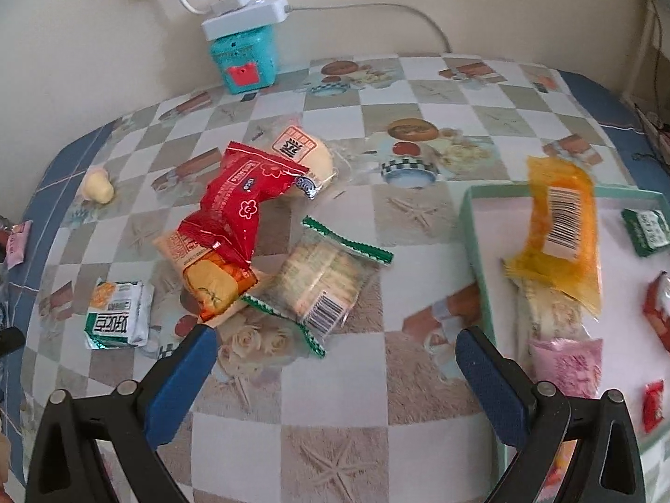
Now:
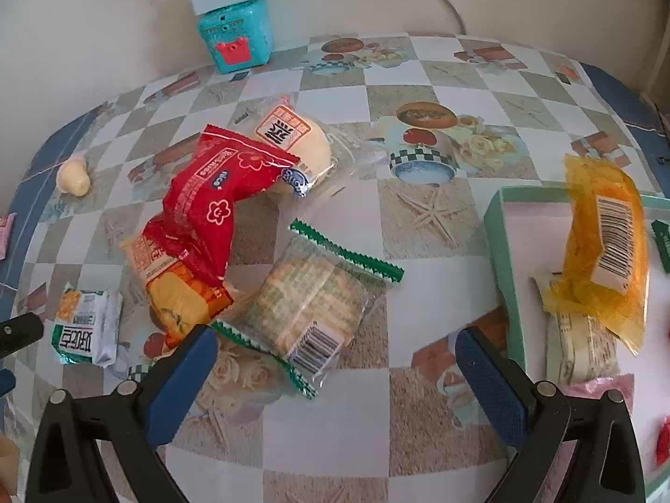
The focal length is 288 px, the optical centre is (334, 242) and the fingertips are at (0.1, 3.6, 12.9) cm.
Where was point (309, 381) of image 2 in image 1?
[320, 342]
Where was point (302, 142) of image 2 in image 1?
[310, 156]
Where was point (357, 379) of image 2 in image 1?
[358, 341]
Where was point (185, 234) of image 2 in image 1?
[218, 228]
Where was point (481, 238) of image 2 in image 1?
[458, 229]
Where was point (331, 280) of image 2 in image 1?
[335, 260]
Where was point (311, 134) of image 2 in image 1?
[317, 149]
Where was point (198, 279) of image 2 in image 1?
[229, 264]
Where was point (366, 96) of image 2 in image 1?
[361, 114]
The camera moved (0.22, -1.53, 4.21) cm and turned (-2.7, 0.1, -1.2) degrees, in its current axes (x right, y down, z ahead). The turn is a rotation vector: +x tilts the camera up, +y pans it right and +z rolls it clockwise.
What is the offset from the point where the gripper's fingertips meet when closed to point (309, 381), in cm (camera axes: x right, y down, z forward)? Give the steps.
In image 1: (320, 342)
Lens distortion: too large to triangulate
Estimated depth ≈ 13.3 cm
Right of the camera ≈ -1.2 cm
Down from the camera ≈ 7.1 cm
Offset = (right, down, depth) - fingertips = (-1.2, 7.1, 13.3) - (0.1, 3.6, 12.9) = (-1.3, 3.5, 0.4) cm
Would closing now pinch that exact spot? no
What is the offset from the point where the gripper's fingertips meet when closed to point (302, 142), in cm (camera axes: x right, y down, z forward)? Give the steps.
In image 1: (310, 156)
Lens distortion: small
With the camera's turn undone = (310, 156) rotated by (2.7, -0.1, 1.2) degrees = (311, 140)
Disparity in x = 311 - 302 = 9 px, too small to triangulate
Estimated depth ≈ 16.3 cm
Right of the camera ≈ -1.9 cm
Down from the camera ≈ -5.9 cm
Offset = (right, down, depth) - fingertips = (-1.9, -5.9, 16.3) - (0.1, 3.6, 12.9) = (-2.0, -9.5, 3.4) cm
Would closing now pinch that exact spot? no
